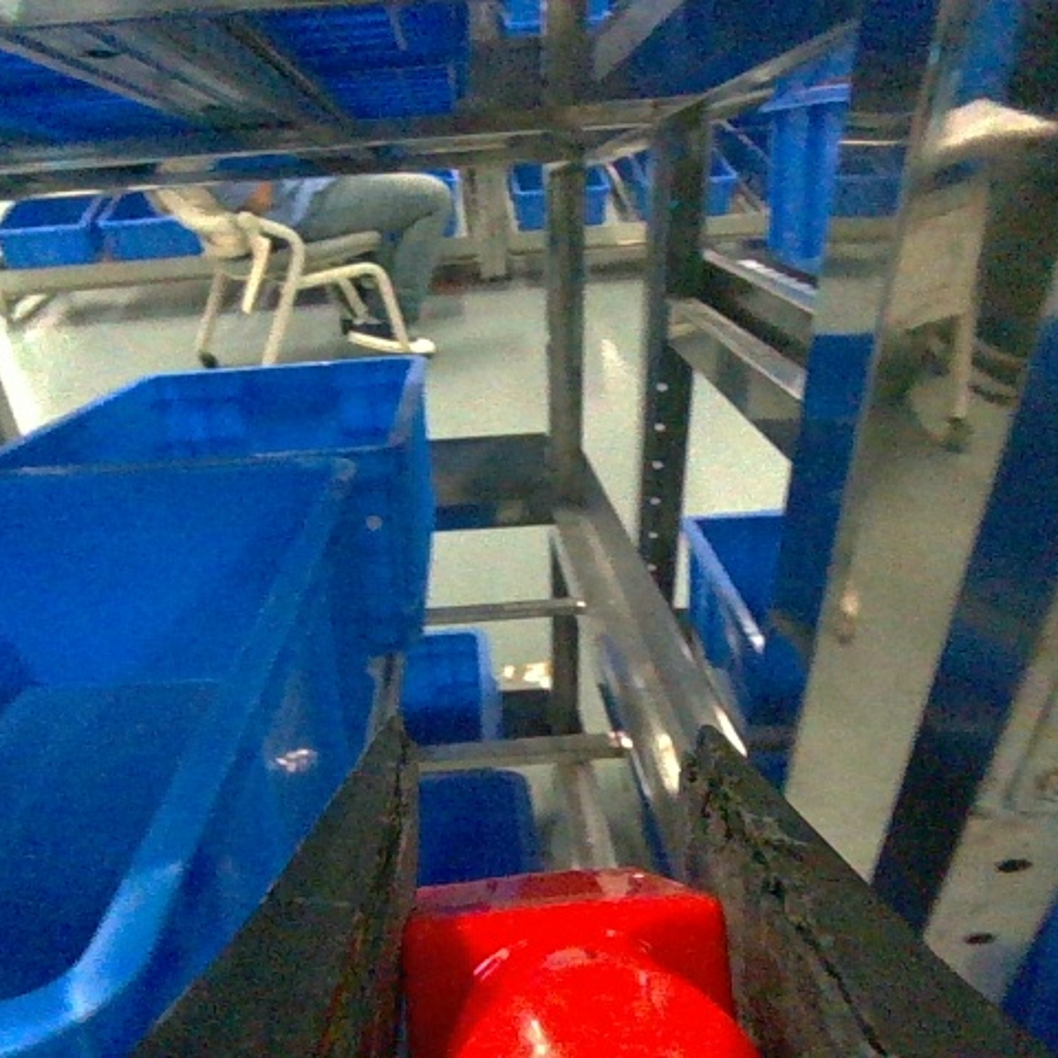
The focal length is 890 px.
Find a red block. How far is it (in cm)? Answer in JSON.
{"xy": [578, 964], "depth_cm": 7.6}
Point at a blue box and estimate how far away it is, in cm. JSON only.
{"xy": [49, 743], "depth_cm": 57.8}
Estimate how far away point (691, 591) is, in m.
1.147
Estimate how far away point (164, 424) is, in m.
1.017
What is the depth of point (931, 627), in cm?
23.6
